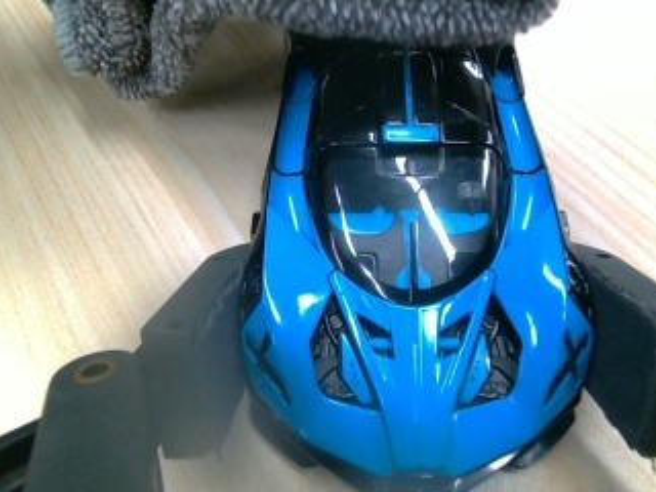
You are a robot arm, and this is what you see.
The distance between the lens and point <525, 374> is 7.6 centimetres.
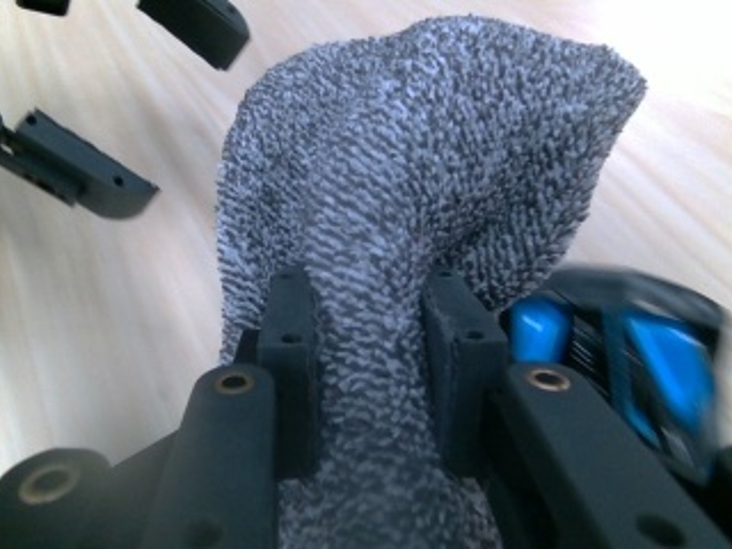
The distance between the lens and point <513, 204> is 9.8 centimetres.
